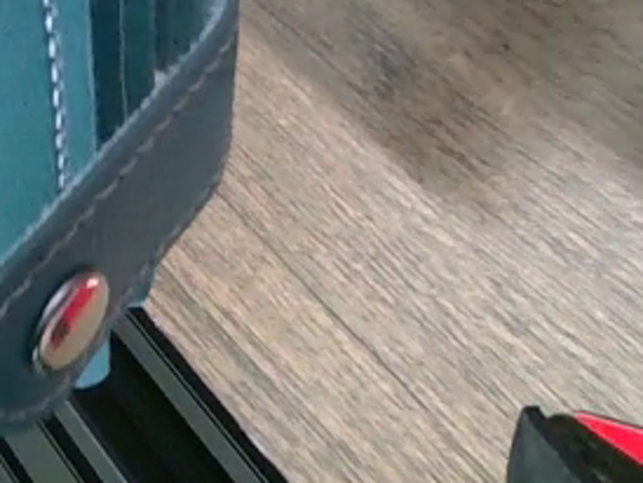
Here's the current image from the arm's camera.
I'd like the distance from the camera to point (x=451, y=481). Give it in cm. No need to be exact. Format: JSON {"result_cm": 17}
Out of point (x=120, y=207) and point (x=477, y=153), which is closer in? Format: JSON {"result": "point (x=120, y=207)"}
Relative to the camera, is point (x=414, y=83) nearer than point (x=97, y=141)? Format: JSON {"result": false}
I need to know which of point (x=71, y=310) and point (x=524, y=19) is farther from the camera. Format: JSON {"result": "point (x=524, y=19)"}
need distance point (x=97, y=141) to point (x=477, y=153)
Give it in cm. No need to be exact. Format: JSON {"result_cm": 7}
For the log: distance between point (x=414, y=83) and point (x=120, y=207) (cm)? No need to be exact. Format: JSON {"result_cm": 8}
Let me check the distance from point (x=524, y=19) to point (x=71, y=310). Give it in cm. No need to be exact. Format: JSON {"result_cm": 8}
